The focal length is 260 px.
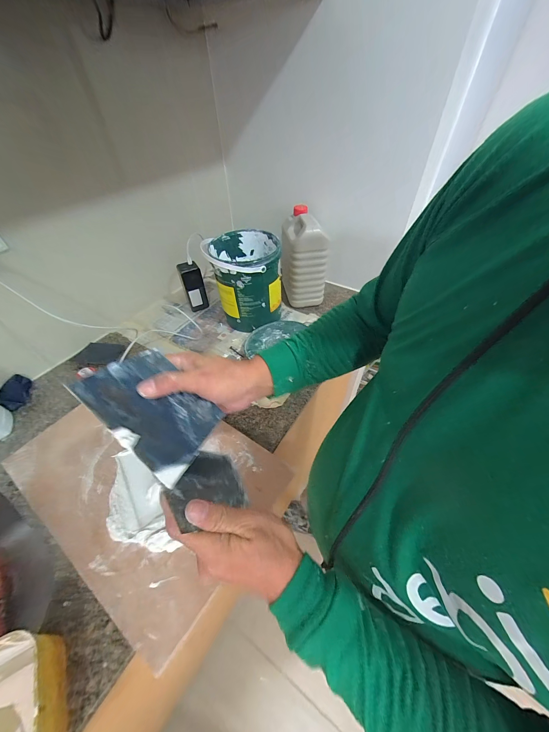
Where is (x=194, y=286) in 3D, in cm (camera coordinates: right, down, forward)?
(-21.8, -21.8, 71.4)

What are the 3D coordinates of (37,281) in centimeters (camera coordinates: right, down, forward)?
(-51.6, -18.3, 56.8)

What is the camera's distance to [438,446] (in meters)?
0.196

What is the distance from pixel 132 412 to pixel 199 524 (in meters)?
0.131

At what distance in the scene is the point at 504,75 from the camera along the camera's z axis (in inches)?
31.64

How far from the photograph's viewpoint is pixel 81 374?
24.81 inches

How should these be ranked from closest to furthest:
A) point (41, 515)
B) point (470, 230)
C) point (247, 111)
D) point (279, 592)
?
point (470, 230) → point (279, 592) → point (41, 515) → point (247, 111)

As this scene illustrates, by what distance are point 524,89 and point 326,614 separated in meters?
1.470

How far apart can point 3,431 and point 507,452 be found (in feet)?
2.557

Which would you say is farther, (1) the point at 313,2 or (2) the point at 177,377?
(1) the point at 313,2

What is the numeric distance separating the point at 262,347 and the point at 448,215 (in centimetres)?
47.5

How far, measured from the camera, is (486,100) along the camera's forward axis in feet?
2.758

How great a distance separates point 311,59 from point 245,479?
91.5 cm

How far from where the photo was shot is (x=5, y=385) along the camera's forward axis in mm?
582

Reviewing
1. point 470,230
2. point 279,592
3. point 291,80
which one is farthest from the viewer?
point 291,80

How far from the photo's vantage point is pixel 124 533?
403 millimetres

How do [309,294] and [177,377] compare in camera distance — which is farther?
[309,294]

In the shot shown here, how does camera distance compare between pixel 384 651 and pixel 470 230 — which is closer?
pixel 470 230

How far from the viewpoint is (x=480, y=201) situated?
0.594 feet

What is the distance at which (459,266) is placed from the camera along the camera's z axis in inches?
7.61

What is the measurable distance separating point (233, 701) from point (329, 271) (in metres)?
1.416

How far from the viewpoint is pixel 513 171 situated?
0.547 ft

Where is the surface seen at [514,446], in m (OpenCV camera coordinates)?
(0.138, 0.046, 0.150)
